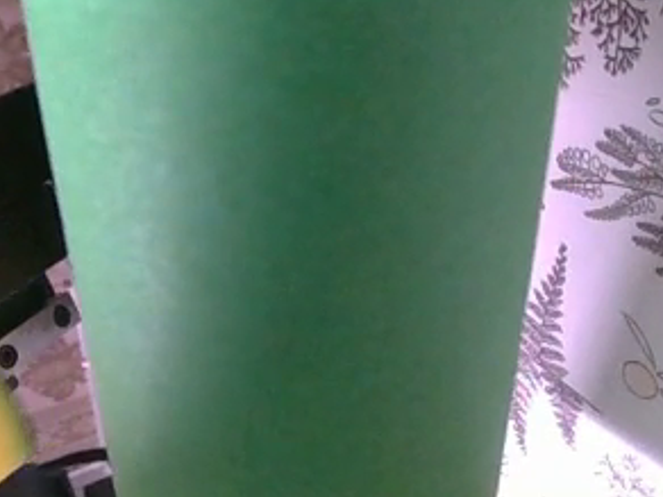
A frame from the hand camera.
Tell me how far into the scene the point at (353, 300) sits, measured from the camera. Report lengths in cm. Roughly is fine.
5 centimetres.

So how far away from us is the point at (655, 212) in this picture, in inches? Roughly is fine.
6 inches.

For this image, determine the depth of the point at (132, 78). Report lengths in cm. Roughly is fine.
5 centimetres.

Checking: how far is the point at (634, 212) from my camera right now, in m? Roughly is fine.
0.17 metres.

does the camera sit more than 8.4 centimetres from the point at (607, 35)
Yep.

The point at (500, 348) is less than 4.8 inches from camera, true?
Yep.

